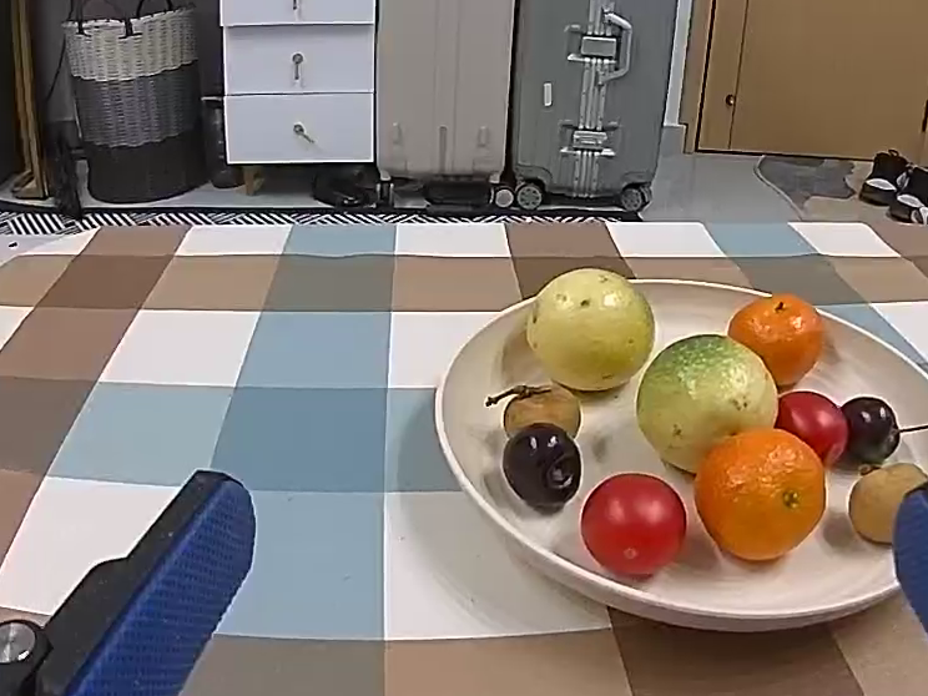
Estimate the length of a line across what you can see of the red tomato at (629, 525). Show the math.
Actual size: about 3.1 cm
Edges: (581, 525), (685, 525)
Apparent size = 685 - 581 = 104 px
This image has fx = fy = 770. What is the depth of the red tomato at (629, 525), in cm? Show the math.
Distance from the camera = focal length * actual size / apparent size = 770 * 3.1 / 104 = 23.0 cm
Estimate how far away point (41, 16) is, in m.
1.838
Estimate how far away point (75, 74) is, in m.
1.743
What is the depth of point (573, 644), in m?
0.204
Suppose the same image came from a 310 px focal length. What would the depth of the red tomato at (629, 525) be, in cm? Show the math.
Distance from the camera = focal length * actual size / apparent size = 310 * 3.1 / 104 = 9.2 cm
